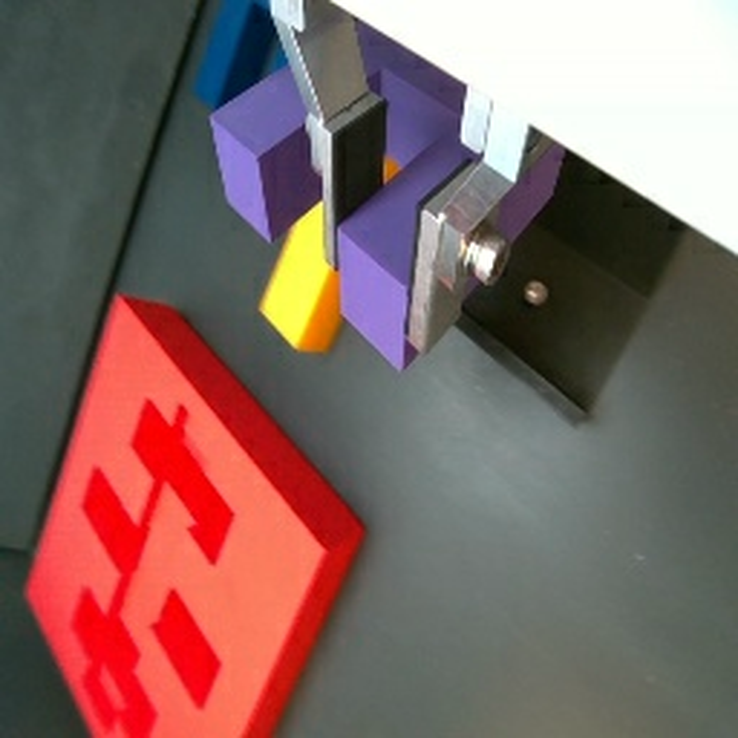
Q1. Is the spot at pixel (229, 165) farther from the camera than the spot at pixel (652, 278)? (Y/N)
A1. N.

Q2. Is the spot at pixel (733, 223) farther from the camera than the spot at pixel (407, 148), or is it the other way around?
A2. The spot at pixel (407, 148).

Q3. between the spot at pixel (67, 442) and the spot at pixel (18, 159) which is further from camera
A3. The spot at pixel (67, 442).

